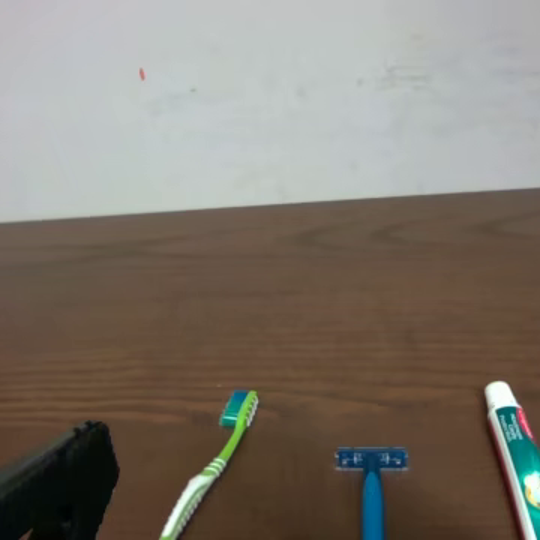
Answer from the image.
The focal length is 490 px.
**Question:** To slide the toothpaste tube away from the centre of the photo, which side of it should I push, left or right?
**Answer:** Left.

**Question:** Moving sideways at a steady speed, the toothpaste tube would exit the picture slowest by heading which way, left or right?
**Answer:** Left.

